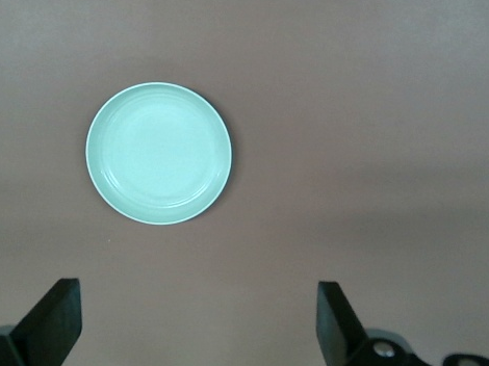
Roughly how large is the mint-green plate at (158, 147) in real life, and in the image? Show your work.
True span ≈ 19.8 cm
Opposite edges: (86, 153), (231, 153)
Apparent span = 231 - 86 = 145 px
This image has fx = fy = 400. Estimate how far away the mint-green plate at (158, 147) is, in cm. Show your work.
Depth = focal length × true span / apparent span = 400 × 19.8 / 145 = 54.6 cm
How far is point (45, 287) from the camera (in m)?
0.612
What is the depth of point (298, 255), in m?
0.598
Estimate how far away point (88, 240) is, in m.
0.599
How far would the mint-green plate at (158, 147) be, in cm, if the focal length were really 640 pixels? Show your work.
Depth = focal length × true span / apparent span = 640 × 19.8 / 145 = 87.4 cm
